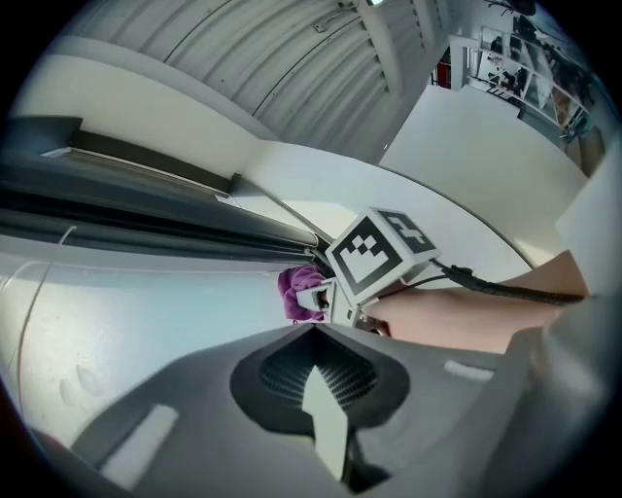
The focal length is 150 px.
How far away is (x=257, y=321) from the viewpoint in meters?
0.20

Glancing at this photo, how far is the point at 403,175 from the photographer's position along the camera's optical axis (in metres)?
0.32

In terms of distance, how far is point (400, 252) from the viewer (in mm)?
98

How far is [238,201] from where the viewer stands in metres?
0.67

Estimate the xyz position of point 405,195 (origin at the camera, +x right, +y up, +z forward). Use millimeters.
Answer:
(223, 133, 307)

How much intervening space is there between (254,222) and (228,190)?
723 mm

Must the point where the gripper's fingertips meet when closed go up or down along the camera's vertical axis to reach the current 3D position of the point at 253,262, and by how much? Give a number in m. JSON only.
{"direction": "up", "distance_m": 0.036}

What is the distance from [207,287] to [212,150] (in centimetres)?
79.8

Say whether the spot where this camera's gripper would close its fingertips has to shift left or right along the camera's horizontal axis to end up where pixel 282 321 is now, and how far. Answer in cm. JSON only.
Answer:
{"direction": "left", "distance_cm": 5.9}

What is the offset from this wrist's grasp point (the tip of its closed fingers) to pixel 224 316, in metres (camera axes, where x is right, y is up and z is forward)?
(-0.126, -0.034, 0.059)

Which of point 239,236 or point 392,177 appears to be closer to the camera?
point 239,236

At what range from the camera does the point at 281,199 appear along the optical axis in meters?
0.55

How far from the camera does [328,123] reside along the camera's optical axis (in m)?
1.21

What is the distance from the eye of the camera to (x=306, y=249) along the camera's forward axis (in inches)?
13.13

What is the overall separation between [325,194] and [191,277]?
0.40m

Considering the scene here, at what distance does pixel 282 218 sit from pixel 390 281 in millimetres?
420

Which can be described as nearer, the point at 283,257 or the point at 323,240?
the point at 283,257

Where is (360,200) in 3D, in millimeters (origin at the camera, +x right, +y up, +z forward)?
(126, 135, 373)

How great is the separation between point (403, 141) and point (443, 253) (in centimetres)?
31.8

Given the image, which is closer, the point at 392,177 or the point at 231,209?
the point at 231,209

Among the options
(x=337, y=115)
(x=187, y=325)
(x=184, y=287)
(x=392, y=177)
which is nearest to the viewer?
(x=187, y=325)

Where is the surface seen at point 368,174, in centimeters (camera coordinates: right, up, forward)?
(15.3, 21.0, 36.3)

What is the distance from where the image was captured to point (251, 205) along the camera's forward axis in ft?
1.93

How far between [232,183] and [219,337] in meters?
0.85

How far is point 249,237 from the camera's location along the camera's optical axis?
8.47 inches

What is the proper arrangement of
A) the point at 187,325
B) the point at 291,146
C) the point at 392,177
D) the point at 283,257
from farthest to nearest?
the point at 291,146 → the point at 392,177 → the point at 283,257 → the point at 187,325

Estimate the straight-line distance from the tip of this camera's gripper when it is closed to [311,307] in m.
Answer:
0.09
